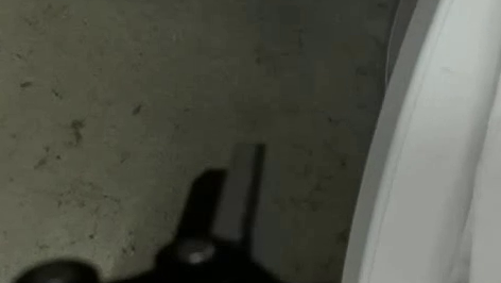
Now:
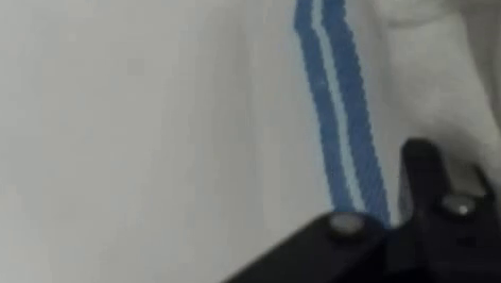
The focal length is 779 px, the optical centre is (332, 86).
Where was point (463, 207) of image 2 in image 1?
on the gripper
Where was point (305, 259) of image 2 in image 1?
on the gripper
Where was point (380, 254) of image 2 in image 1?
on the gripper
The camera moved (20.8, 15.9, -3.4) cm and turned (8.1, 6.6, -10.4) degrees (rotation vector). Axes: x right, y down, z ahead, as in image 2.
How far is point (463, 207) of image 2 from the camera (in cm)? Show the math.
In image 1: it moves with the camera, so can't triangulate
Estimated depth: about 12.8 cm
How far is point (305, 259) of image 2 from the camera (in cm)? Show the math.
In image 1: it moves with the camera, so can't triangulate
Estimated depth: about 11.3 cm
